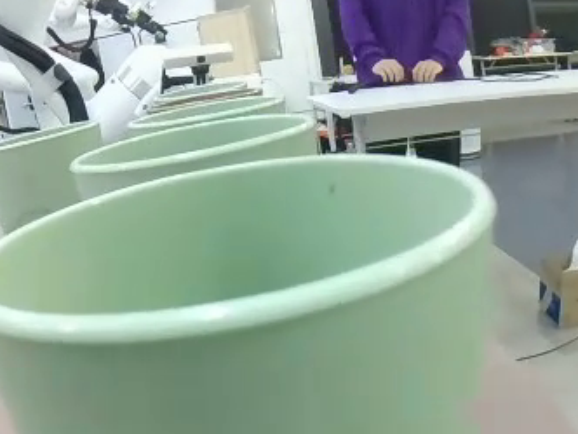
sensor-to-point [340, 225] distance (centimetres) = 12.0
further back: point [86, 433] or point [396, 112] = point [396, 112]
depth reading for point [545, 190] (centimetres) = 376.4
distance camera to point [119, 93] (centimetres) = 76.7
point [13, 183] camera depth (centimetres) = 36.2
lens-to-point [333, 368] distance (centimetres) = 6.0
